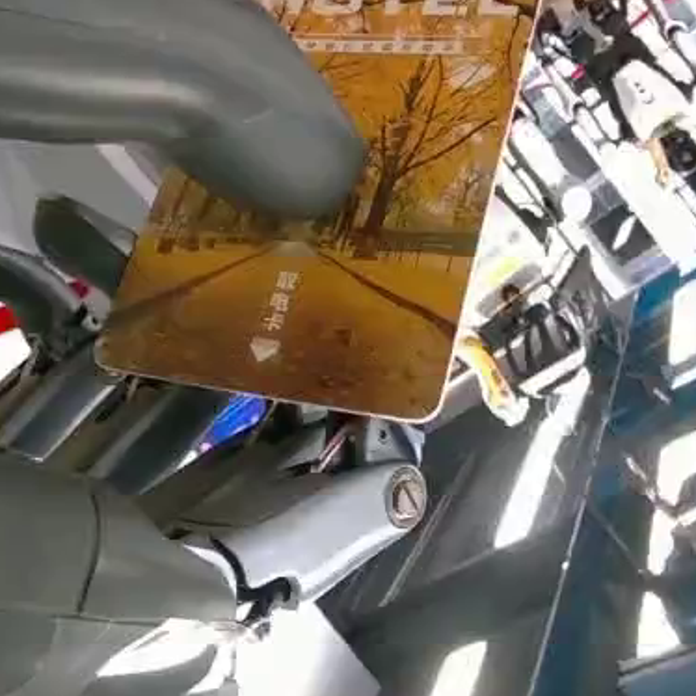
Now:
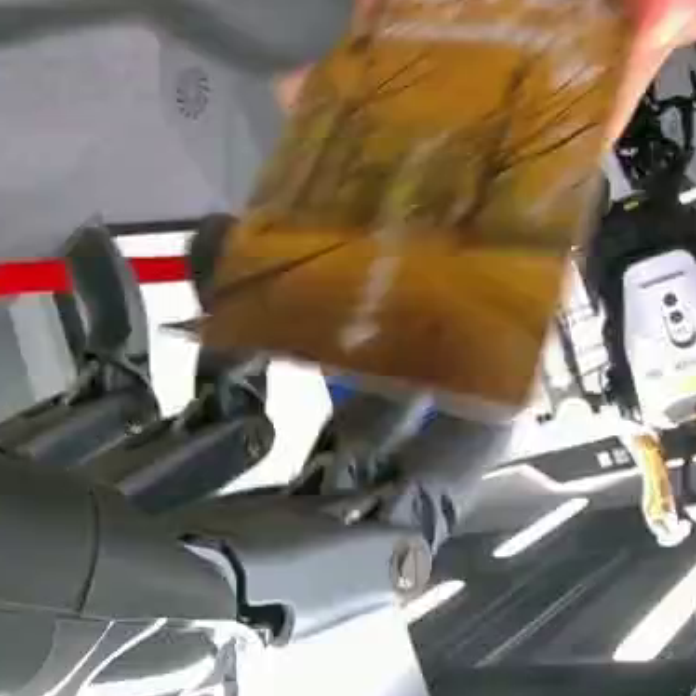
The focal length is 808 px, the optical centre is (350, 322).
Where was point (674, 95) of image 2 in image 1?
hidden
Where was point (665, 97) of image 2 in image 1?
hidden
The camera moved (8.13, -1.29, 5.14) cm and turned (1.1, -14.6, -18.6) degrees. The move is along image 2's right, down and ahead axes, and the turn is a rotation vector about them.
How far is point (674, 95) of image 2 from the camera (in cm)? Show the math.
Match in image 1: hidden, so can't triangulate
Depth by eye ≈ 204.3 cm
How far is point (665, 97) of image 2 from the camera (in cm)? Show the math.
Match in image 1: hidden, so can't triangulate
Depth by eye ≈ 204.6 cm
